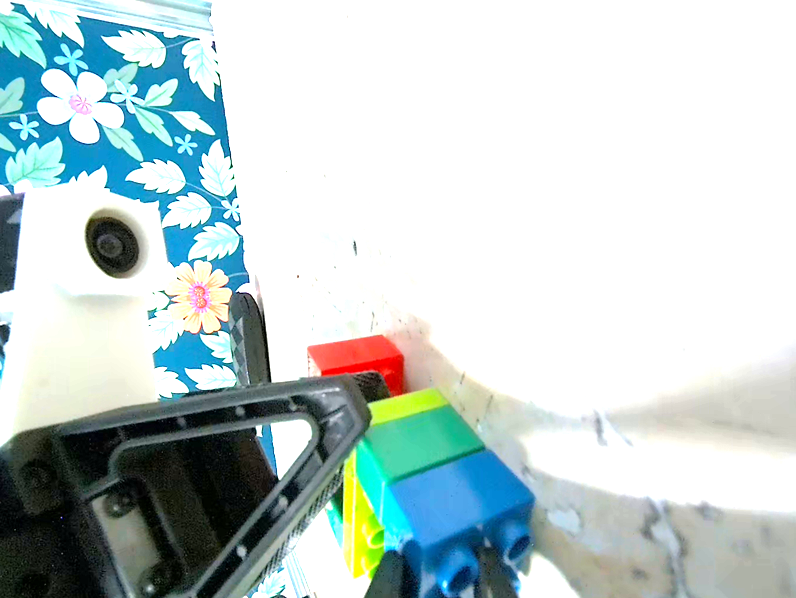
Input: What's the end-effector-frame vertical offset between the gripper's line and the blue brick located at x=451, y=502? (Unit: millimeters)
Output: 16 mm up.
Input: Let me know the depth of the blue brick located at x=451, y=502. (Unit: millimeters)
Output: 92 mm.
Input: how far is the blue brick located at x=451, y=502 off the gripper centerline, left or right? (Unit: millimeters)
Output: Roughly 5 mm to the right.
